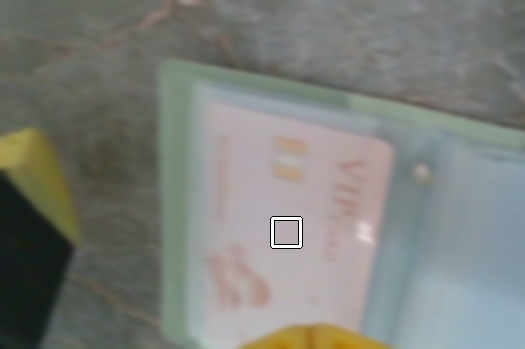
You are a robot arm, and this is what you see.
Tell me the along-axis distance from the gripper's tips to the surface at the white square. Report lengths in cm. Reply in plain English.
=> Projected onto the approach axis, the distance from the fingertips to the surface at the white square comes to 4.7 centimetres.
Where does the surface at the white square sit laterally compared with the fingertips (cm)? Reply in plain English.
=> Seen from the wrist camera, the surface at the white square is offset from the fingertips by 0.7 centimetres to the left.
